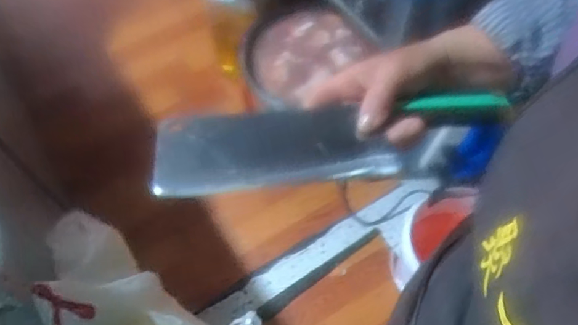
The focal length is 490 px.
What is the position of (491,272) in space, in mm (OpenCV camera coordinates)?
(109, 60, 266)

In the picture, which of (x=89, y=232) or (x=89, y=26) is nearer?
(x=89, y=232)

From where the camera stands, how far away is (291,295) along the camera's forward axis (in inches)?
42.17

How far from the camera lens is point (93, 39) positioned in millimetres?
959

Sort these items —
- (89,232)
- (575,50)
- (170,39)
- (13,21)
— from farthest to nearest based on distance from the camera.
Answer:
(170,39) → (13,21) → (89,232) → (575,50)

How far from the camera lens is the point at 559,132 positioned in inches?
9.87

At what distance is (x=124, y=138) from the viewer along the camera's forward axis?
1.138 metres

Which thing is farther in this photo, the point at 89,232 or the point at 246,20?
the point at 246,20

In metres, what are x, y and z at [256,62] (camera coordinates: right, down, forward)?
(-0.065, -0.196, 0.970)

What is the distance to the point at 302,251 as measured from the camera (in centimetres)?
109.2

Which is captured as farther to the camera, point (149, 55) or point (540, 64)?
point (149, 55)

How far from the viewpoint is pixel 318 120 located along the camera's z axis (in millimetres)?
392

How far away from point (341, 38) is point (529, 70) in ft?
2.126

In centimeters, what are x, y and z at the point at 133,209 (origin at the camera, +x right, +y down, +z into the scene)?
(-36.2, 11.0, 115.2)

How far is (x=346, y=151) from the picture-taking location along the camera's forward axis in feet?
1.222

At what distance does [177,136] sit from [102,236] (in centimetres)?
35.9

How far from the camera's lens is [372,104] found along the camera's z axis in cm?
37.5

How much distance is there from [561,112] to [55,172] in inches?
40.86

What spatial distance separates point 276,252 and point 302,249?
5.7cm

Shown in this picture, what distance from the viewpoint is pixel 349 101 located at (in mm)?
397

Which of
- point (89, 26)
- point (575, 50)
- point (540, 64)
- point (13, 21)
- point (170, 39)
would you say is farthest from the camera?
point (170, 39)

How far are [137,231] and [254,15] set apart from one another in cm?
53.8

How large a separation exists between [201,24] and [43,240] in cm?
55.1
